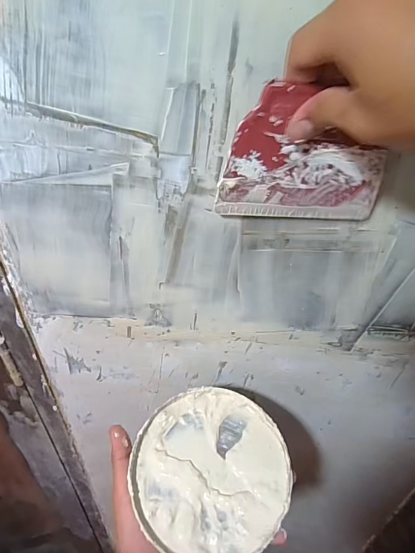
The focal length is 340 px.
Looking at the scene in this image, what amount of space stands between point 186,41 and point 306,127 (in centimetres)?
9.9

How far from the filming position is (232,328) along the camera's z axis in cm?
38.2

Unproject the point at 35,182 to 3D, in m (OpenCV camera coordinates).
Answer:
(-0.145, -0.079, 0.286)

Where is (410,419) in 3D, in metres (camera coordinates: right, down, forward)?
(0.279, 0.197, 0.470)

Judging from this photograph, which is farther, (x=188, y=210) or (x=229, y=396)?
(x=229, y=396)

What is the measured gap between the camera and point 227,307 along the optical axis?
0.363 metres

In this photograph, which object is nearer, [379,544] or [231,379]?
[231,379]

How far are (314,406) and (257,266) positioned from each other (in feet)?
0.804

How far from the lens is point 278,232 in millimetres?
308

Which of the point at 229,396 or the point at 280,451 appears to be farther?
the point at 229,396

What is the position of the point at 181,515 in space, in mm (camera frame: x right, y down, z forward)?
(-23, 217, 309)

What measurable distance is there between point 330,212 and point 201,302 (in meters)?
0.156

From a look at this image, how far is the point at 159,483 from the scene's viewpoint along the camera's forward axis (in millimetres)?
324

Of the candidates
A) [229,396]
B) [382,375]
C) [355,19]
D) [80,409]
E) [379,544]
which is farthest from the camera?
[379,544]

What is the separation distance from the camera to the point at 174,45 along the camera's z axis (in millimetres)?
225

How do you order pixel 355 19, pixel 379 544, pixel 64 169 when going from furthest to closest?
pixel 379 544 → pixel 64 169 → pixel 355 19

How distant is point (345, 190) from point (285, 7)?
0.128 meters

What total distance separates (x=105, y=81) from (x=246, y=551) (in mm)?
391

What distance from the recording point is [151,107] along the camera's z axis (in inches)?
9.80

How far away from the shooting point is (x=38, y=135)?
0.263 m

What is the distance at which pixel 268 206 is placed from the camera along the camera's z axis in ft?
0.914

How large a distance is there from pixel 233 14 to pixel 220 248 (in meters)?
0.175

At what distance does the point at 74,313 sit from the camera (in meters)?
0.375
